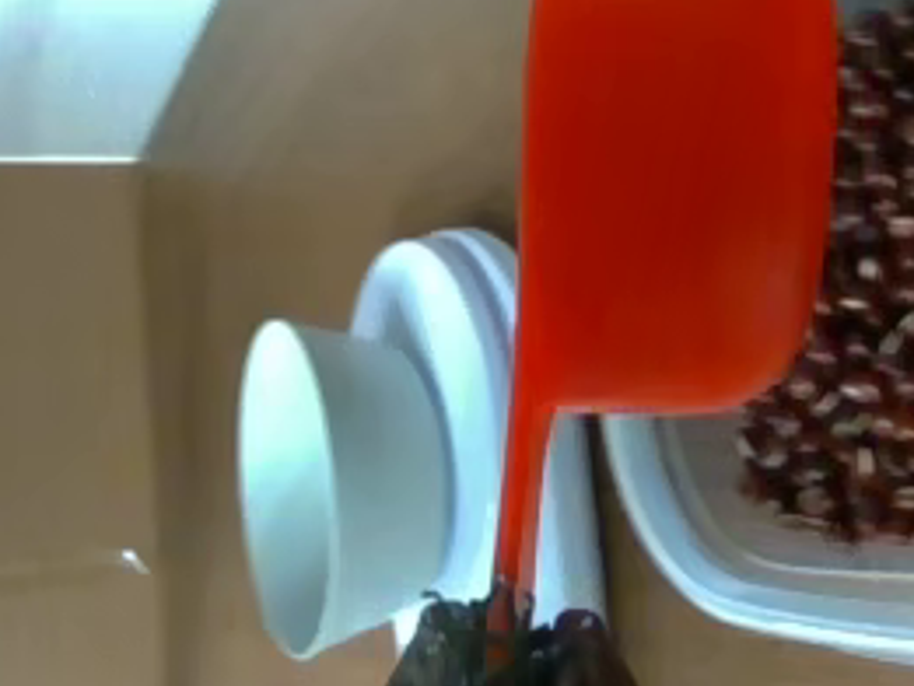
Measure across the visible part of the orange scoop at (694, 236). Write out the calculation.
Actual span ≈ 2.8 cm
Endpoints: (521, 226), (825, 244)
Span in pixels = √((825 - 521)² + (244 - 226)²) = 305 px
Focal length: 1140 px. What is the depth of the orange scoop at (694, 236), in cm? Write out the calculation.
Distance from the camera = focal length · actual span / span in pixels = 1140 · 2.8 / 305 = 10.5 cm
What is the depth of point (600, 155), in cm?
9.9
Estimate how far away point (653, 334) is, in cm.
10.2
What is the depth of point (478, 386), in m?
0.38
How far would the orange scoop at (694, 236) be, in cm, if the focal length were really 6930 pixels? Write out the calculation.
Distance from the camera = focal length · actual span / span in pixels = 6930 · 2.8 / 305 = 63.6 cm
